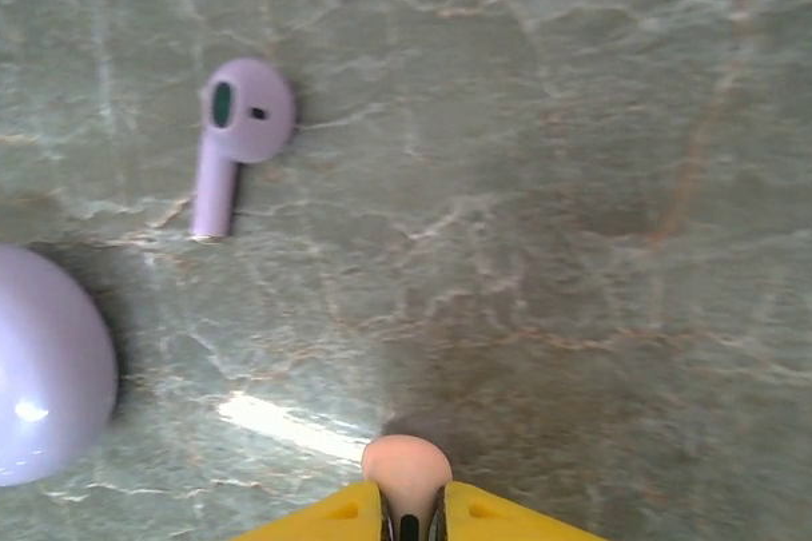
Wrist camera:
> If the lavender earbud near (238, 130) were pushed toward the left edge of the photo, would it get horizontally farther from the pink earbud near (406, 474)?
Yes.
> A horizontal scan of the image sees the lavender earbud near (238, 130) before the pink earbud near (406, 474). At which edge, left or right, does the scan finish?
Right.
